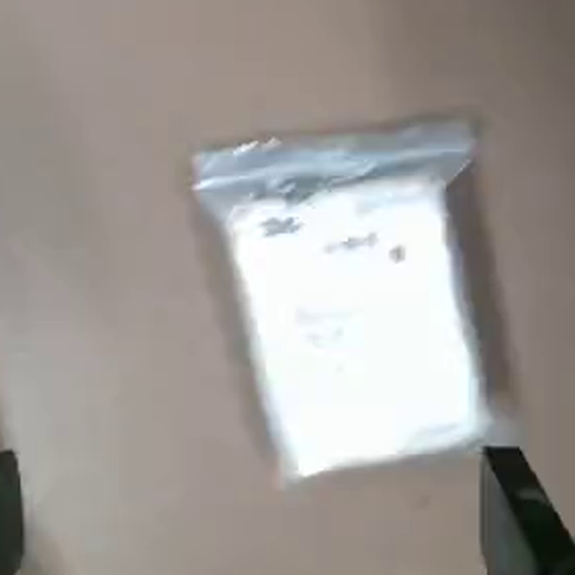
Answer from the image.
- Determine whether the gauze is narrower than 40 mm.
- No.
- What's the biggest dimension of the gauze?
- 121 mm.
